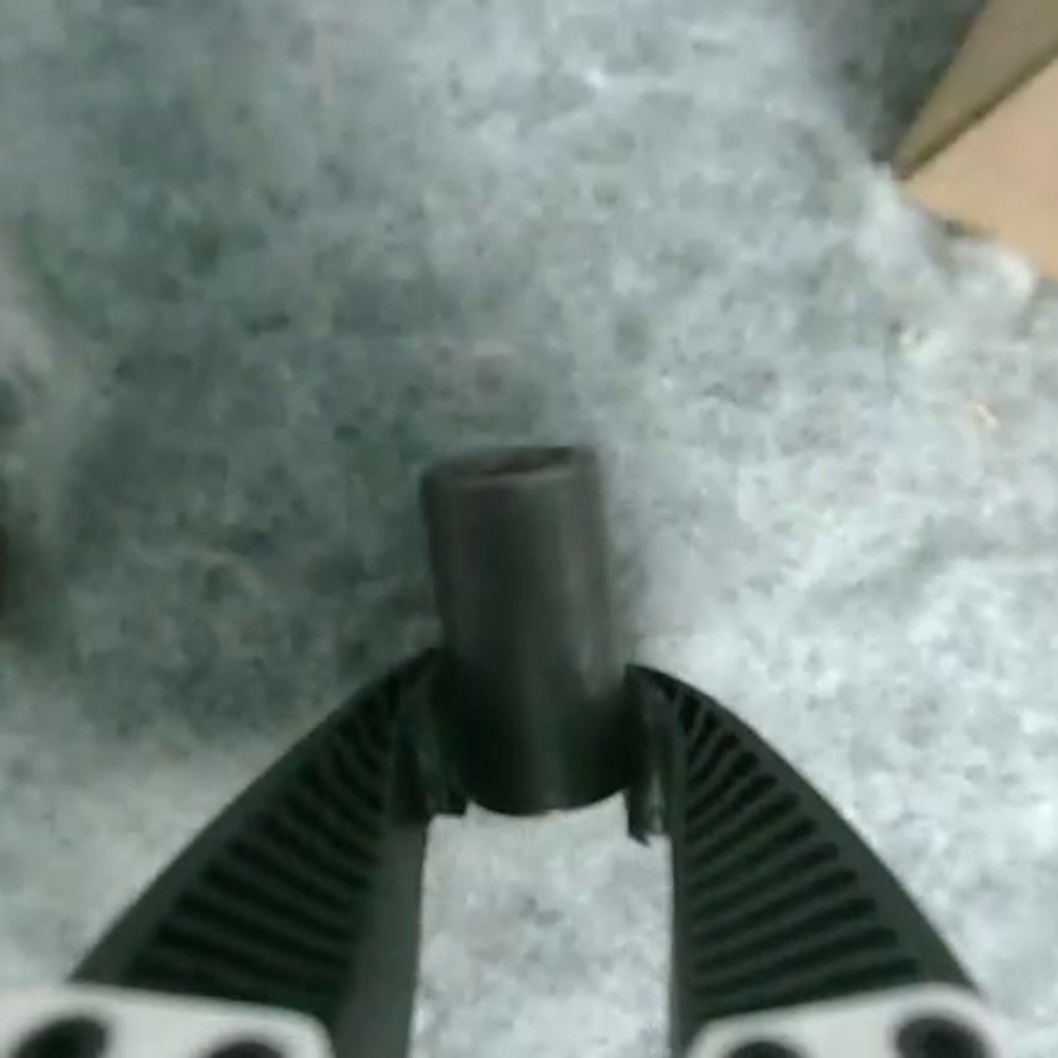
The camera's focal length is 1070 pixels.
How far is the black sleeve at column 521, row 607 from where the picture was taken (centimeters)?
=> 10.4 cm
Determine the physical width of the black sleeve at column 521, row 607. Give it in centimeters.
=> 1.8 cm
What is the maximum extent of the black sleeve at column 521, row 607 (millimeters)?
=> 37 mm
